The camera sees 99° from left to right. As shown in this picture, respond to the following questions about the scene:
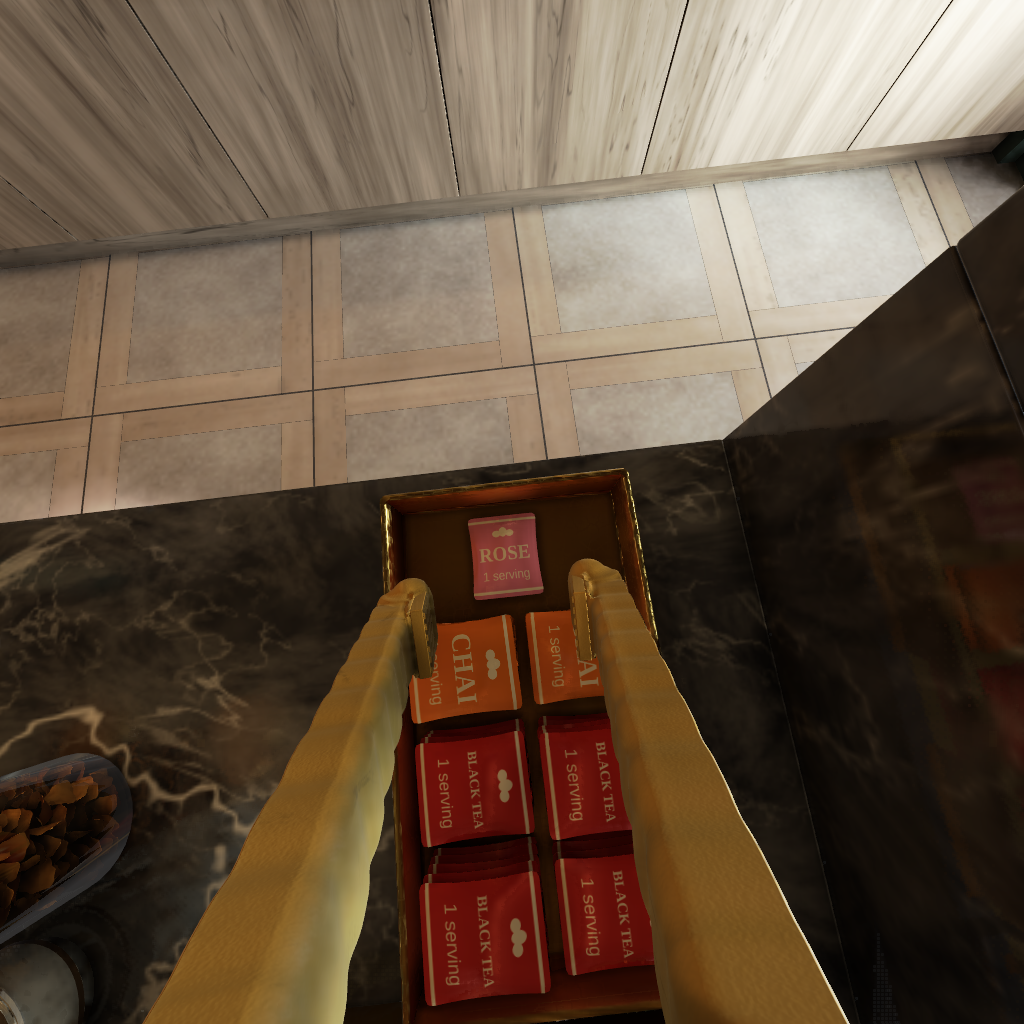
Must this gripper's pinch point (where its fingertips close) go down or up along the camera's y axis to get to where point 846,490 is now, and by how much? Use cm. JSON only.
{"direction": "up", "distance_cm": 6.4}

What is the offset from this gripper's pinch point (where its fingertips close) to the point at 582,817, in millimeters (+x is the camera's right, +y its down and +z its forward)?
(51, 148, 54)

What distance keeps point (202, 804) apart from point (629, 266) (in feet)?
4.943

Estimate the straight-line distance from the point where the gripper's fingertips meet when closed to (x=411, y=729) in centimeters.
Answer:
18.0

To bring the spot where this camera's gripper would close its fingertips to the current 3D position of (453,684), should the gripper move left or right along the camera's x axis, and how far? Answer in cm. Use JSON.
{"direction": "left", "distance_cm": 3.6}

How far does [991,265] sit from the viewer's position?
0.565 feet

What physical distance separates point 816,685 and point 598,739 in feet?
0.533

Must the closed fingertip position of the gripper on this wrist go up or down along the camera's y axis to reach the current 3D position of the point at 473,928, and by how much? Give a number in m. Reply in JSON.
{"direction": "down", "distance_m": 0.208}

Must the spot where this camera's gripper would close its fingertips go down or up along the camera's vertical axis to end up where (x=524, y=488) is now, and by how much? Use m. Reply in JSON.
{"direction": "up", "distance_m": 0.070}

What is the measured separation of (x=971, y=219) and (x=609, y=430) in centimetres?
132.1

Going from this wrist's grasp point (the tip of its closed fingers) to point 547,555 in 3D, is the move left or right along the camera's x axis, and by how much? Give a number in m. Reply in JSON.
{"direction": "right", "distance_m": 0.036}

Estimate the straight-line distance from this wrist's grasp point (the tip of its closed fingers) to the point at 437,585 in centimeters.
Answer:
15.4

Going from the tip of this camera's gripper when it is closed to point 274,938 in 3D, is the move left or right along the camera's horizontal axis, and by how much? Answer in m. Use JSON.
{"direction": "left", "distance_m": 0.029}

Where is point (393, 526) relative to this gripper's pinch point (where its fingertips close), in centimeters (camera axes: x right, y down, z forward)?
(-9.2, -3.9, 12.6)

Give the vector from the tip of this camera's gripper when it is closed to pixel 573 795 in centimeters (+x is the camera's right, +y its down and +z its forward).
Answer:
(4.6, 13.6, 5.6)

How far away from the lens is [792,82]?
106.3 centimetres

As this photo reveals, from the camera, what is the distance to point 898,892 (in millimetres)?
256

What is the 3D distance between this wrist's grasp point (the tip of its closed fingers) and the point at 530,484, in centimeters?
13.7

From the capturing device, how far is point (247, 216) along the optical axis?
4.071 ft

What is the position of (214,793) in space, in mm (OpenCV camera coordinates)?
(-237, 225, 344)
